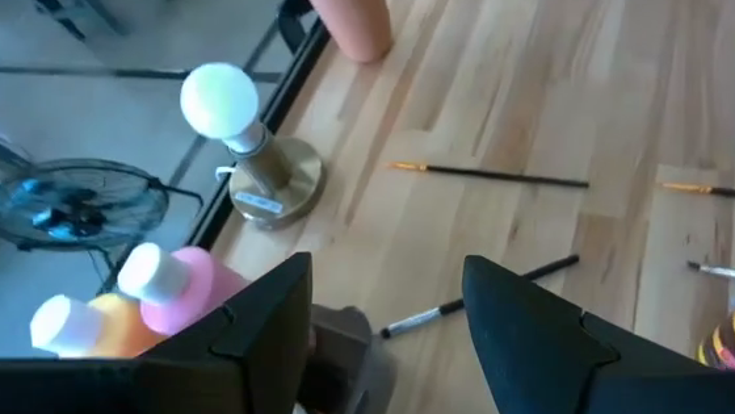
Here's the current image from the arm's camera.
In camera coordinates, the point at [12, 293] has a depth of 1.89 metres.
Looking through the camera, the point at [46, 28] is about 3.62 metres away.
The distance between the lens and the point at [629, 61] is 0.37 metres.
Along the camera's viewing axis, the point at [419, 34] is 0.49 metres out.
